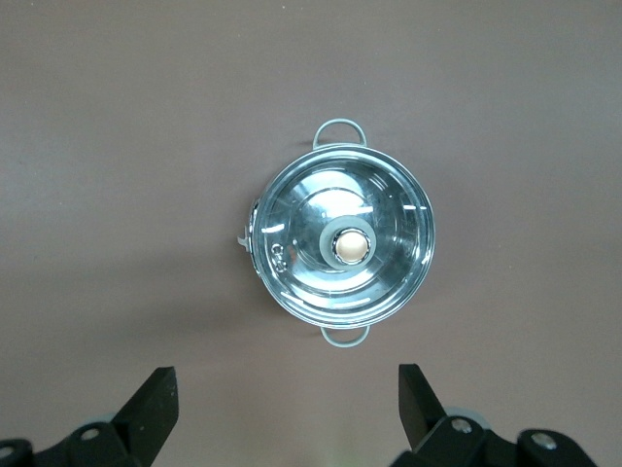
how far to the pot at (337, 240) from gripper tips in each direction
No need to be exact.
Right by 2 inches, then up by 1 inch, then forward by 11 inches.

